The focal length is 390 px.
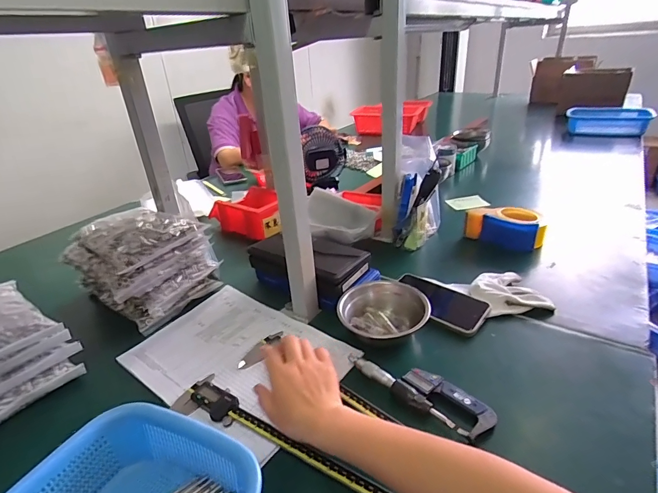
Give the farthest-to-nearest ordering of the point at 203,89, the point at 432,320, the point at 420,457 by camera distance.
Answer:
the point at 203,89 > the point at 432,320 > the point at 420,457

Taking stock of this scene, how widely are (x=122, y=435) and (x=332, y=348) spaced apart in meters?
0.274

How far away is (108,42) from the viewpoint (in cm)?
59.1

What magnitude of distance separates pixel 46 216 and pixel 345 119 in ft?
5.653

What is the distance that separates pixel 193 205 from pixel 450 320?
28.17 inches

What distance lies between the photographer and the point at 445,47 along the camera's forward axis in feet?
7.762

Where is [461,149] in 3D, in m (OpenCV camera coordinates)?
(0.420, -0.307, 1.231)

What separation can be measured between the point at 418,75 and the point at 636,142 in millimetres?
1684

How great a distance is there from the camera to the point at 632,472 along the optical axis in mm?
357

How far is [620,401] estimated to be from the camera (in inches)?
16.95

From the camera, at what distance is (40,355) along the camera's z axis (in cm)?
51.5

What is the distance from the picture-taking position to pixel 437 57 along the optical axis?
97.42 inches

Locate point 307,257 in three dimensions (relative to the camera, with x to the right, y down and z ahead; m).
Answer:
(-0.031, 0.016, 0.572)

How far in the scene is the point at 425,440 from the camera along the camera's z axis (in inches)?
12.40

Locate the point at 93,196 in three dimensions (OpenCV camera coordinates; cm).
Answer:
(-106.5, -22.6, 175.7)

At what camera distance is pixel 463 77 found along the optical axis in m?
2.616

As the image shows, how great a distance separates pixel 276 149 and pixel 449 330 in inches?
13.83

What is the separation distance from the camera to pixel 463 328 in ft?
1.817

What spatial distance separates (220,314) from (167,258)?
0.124 m

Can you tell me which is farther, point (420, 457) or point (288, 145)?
point (288, 145)

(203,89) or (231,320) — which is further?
(203,89)

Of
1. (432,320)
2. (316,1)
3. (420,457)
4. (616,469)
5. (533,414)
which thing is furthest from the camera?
(316,1)

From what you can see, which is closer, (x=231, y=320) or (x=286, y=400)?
(x=286, y=400)
